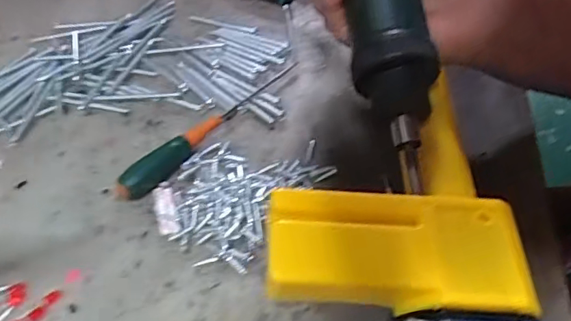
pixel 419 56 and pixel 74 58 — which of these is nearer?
pixel 419 56

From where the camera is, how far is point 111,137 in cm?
31.8

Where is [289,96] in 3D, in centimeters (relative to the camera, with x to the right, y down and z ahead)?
(0.3, -4.3, 34.4)

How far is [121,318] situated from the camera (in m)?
0.249

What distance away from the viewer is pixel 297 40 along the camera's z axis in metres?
0.375

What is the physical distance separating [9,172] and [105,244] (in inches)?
3.27

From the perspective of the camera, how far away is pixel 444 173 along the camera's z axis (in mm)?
253

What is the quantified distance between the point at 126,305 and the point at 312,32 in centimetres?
23.5

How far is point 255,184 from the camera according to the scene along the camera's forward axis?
0.962ft

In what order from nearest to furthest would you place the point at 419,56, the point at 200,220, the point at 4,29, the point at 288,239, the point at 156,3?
the point at 288,239 → the point at 419,56 → the point at 200,220 → the point at 4,29 → the point at 156,3

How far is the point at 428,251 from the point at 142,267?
14.2 centimetres

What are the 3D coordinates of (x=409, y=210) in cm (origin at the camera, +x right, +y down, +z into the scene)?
(5.3, 2.1, 22.6)

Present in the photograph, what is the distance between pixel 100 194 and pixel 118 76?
94 millimetres

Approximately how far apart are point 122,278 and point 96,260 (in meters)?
0.020

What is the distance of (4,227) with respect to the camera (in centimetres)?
27.5

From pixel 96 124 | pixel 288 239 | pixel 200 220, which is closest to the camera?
pixel 288 239

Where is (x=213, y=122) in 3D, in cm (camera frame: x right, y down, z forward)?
(-4.5, -2.4, 31.4)

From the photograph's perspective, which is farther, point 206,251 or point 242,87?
point 242,87

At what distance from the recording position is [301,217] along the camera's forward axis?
219 mm

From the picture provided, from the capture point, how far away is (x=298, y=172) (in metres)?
0.300

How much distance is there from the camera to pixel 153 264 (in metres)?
0.265

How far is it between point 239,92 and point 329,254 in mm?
160

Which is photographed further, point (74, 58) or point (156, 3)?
point (156, 3)
